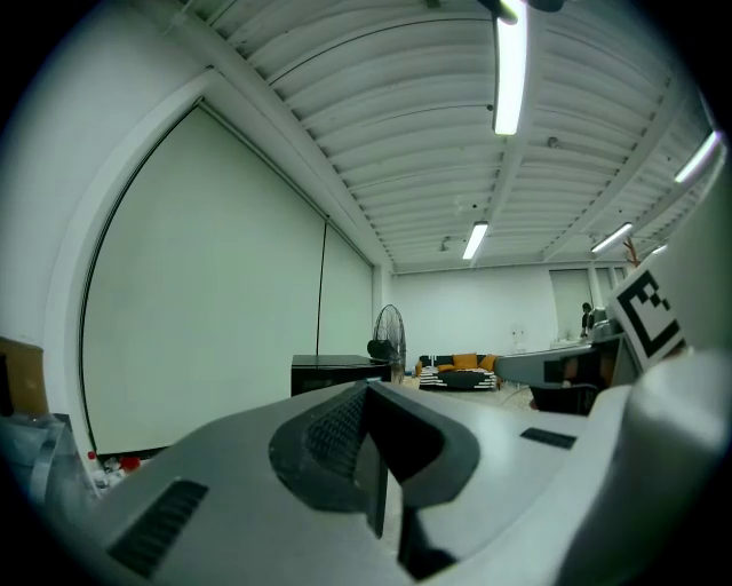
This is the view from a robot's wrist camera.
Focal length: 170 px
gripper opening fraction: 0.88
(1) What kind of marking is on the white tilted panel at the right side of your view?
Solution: It has a black-and-white square marker pattern, like a fiducial tag.
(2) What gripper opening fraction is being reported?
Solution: 0.88
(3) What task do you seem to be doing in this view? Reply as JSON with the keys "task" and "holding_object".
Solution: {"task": "no clear task; the gripper is raised in a large room", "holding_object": false}
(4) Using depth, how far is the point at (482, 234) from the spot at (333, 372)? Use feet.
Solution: I'd say 8.6 ft.
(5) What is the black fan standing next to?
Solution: A dark, box-like cabinet
